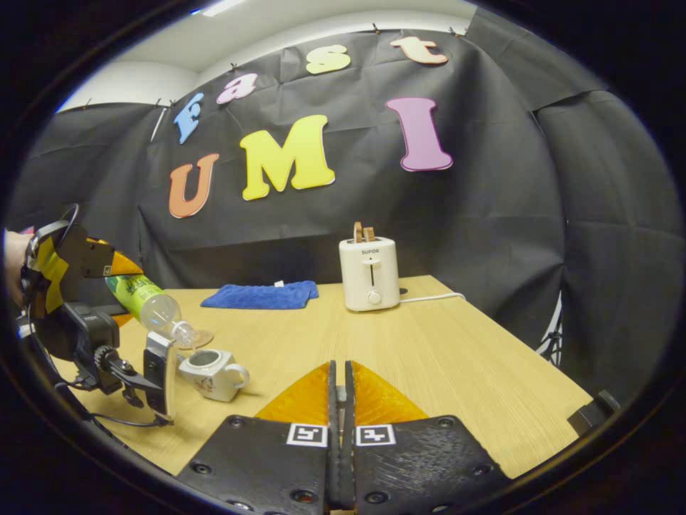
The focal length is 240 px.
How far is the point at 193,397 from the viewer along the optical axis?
18.7cm

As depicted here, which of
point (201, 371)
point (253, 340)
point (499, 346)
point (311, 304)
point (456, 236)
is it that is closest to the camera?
point (201, 371)

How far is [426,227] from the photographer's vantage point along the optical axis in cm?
65.6

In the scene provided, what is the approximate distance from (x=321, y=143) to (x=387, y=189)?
0.289 meters

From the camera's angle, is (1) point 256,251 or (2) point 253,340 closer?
(2) point 253,340

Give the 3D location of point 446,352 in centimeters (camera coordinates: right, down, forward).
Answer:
(14.6, 15.1, 27.3)

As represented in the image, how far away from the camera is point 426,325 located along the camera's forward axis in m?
0.373

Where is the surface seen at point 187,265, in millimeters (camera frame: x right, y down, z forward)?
(-697, 35, 849)

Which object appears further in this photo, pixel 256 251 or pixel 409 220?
pixel 256 251

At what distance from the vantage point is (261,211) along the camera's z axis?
29.87 inches

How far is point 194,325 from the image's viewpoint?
1.448 feet

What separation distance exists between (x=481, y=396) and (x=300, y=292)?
1.851 ft

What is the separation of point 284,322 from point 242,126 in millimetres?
888

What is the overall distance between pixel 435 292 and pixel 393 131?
1.815ft

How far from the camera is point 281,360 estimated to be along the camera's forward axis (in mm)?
305

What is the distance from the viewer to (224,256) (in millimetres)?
798

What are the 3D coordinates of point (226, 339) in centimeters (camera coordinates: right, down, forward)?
(-22.8, 18.0, 37.8)

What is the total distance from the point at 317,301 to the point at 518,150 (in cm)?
81.2

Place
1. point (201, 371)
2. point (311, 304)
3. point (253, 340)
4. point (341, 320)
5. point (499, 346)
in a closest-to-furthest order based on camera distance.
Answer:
1. point (201, 371)
2. point (499, 346)
3. point (253, 340)
4. point (341, 320)
5. point (311, 304)

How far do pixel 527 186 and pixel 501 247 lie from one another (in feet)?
0.785

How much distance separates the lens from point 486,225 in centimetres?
58.0

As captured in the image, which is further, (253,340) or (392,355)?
(253,340)

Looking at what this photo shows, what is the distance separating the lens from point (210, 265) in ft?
2.691
